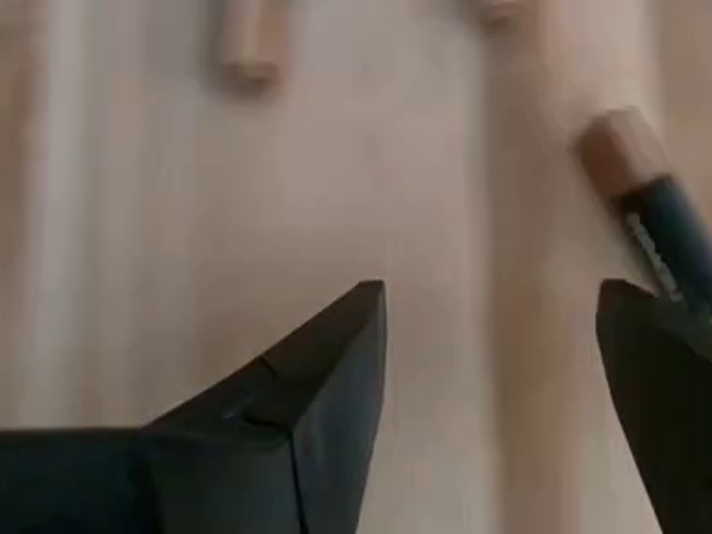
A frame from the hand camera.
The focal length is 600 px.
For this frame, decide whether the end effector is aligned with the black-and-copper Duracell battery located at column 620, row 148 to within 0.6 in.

Nope.

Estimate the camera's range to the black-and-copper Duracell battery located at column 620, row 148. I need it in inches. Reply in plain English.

The z-distance from the camera to the black-and-copper Duracell battery located at column 620, row 148 is 5 in.

